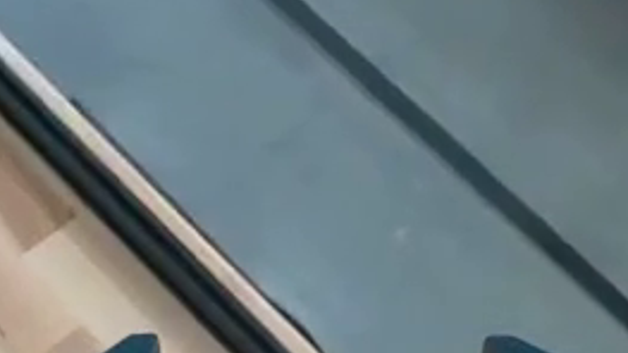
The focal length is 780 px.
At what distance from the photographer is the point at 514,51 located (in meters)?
2.184

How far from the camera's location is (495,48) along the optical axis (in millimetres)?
2159

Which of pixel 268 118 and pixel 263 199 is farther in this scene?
pixel 268 118

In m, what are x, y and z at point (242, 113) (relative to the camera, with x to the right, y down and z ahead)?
(-0.159, -0.136, 1.707)

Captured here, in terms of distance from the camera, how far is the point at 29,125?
1.554 feet

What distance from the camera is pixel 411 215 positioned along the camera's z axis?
1739mm

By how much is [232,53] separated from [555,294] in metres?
0.909

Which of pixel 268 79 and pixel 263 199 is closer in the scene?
pixel 263 199

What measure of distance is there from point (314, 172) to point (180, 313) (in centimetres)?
124.6

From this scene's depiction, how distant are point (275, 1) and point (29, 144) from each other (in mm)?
1512

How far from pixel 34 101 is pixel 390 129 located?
1.411 metres

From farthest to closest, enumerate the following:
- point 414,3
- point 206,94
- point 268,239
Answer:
1. point 414,3
2. point 206,94
3. point 268,239

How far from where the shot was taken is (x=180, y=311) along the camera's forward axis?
45.8 centimetres

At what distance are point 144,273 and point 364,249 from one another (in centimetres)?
119.7

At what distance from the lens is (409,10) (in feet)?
6.916

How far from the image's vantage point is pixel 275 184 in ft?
5.387

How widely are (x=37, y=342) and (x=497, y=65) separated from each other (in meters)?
1.864

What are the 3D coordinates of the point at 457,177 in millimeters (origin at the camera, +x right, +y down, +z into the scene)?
(331, 5, 1849)

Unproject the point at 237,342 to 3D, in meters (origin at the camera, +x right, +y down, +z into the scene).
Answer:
(-0.045, 0.097, 0.451)

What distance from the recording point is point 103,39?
1671 millimetres

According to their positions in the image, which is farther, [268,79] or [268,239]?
[268,79]

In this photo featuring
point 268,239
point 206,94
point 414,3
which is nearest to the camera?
point 268,239

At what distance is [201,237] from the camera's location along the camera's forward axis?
1.621 feet
